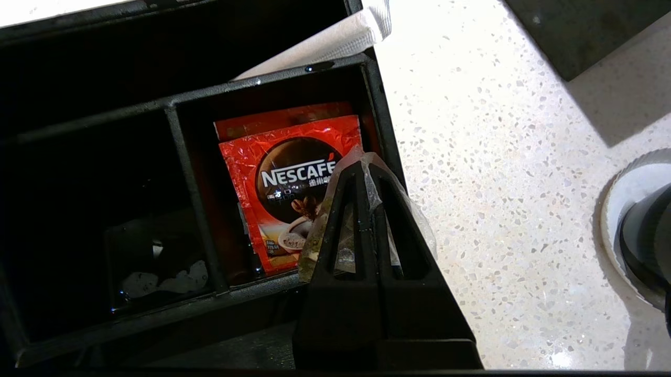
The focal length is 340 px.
Prompt: Is there a red Nescafe packet in this image?
Response: yep

Prompt: Point to the black organizer box.
Response: (173, 104)

